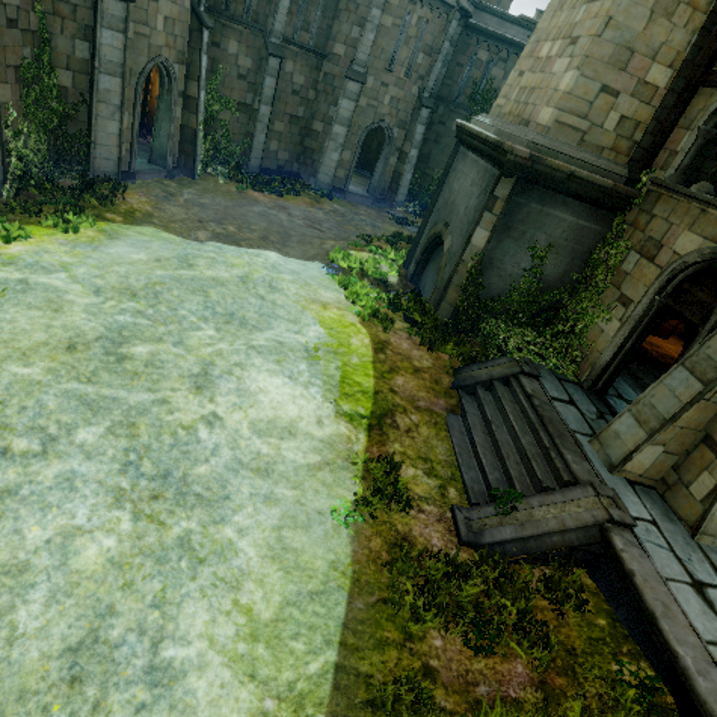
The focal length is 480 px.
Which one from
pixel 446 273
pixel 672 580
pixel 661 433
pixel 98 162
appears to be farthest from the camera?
pixel 98 162

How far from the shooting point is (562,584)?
276 inches

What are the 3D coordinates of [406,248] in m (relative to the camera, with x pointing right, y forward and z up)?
(1.84, 18.42, 4.29)

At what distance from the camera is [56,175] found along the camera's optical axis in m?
13.8

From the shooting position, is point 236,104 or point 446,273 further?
point 236,104

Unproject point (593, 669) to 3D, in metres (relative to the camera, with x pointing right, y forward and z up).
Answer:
(2.82, 6.21, -3.71)

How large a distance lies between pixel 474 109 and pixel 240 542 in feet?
85.1

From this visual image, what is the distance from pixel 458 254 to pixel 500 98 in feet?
17.2

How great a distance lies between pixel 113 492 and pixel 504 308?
388 inches

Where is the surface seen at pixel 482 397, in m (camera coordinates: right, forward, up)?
(2.58, 10.34, -0.78)

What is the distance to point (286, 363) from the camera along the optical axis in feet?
30.3

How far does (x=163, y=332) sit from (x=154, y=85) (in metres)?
17.9

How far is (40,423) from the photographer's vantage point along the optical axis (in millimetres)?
6338

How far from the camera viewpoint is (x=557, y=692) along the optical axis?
596 centimetres

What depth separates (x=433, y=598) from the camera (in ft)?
20.9

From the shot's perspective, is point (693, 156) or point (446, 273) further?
point (446, 273)

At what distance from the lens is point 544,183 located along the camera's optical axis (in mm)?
10775

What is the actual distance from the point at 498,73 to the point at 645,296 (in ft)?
66.2

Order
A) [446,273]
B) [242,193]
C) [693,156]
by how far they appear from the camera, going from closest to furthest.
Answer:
[693,156] → [446,273] → [242,193]

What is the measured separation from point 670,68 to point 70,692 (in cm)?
1409

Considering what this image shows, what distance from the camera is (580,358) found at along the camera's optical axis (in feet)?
37.4

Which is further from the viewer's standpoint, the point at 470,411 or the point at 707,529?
the point at 470,411

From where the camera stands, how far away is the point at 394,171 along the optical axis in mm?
25488
